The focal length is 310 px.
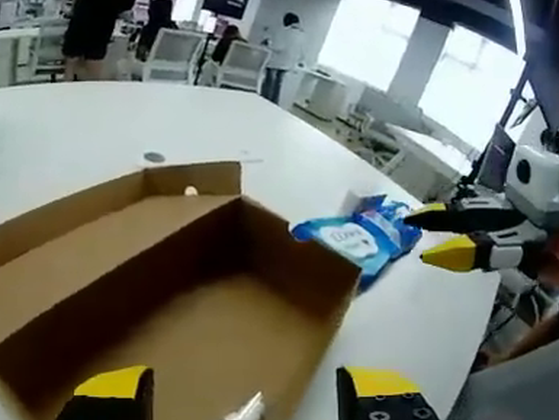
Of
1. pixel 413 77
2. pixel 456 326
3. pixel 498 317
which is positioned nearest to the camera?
pixel 456 326

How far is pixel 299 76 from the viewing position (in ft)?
13.527

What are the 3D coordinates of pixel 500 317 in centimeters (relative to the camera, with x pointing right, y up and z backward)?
(145.6, -64.4, -151.5)

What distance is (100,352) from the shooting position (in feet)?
0.667

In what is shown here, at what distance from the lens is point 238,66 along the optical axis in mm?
2965

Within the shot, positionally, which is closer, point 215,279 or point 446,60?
point 215,279

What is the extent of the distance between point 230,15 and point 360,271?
403.2 cm

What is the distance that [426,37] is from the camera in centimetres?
405.9

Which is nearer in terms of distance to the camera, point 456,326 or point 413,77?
point 456,326

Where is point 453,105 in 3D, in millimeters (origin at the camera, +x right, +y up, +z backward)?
(2717, 1647, -4003)

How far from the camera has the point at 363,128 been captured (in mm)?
3956

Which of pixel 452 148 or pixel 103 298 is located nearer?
pixel 103 298

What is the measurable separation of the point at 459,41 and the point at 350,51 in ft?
6.646

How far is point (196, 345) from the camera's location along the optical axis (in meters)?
0.252

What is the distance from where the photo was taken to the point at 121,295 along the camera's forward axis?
20.6 cm

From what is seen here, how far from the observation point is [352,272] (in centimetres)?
29.7

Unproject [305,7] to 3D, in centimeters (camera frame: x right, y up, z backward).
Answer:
(64.6, 420.8, -537.7)

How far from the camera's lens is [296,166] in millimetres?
704

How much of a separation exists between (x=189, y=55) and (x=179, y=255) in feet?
8.360

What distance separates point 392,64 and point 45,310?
216.63 inches

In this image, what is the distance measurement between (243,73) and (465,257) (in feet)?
10.581

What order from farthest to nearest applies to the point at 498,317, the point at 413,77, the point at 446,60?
the point at 413,77
the point at 446,60
the point at 498,317

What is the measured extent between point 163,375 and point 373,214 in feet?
1.427
